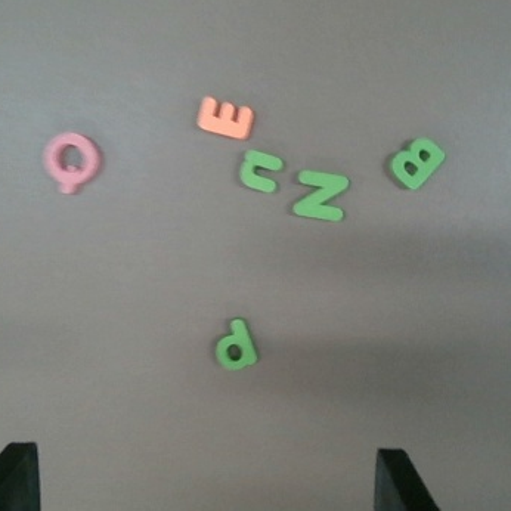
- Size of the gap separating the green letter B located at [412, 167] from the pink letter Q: 18.7 cm
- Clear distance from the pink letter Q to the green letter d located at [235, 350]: 13.1 cm
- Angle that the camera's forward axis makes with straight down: 7°
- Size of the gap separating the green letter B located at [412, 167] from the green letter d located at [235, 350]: 13.8 cm
